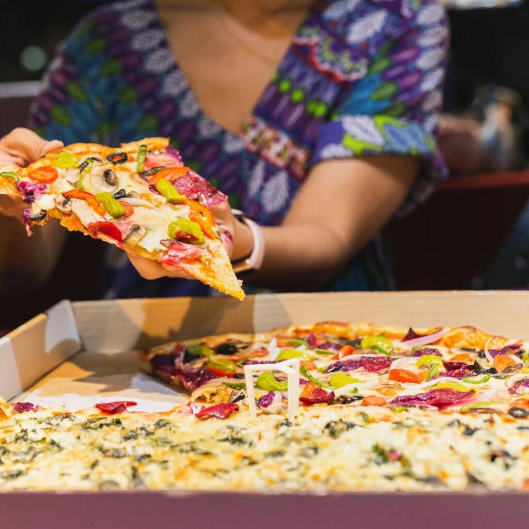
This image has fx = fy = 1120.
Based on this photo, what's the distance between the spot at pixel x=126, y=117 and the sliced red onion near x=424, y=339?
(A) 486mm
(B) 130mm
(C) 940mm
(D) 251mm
A
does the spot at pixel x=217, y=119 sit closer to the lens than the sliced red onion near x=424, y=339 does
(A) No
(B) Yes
A
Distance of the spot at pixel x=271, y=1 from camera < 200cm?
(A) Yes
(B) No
A
